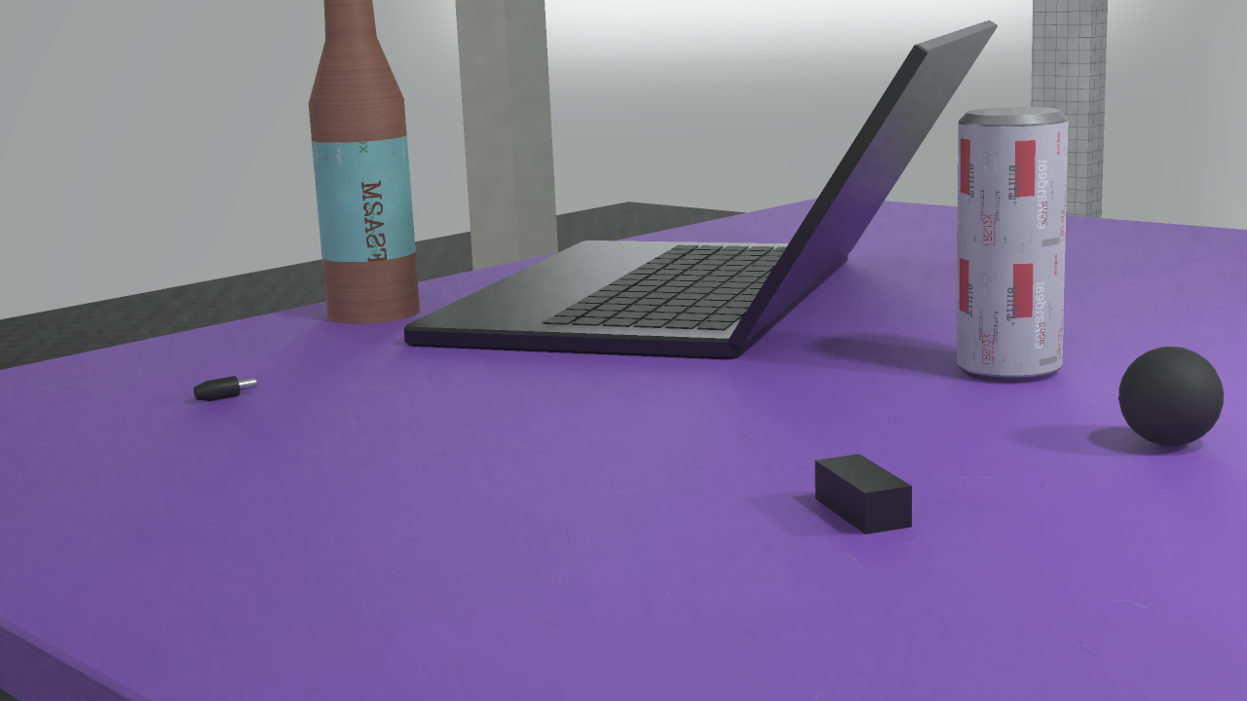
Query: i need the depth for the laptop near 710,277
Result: about 102.2cm
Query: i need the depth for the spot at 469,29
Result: about 208.3cm
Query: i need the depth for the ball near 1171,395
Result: about 65.2cm
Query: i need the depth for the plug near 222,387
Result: about 81.6cm
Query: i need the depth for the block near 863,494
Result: about 58.2cm
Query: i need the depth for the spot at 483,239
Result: about 214.8cm
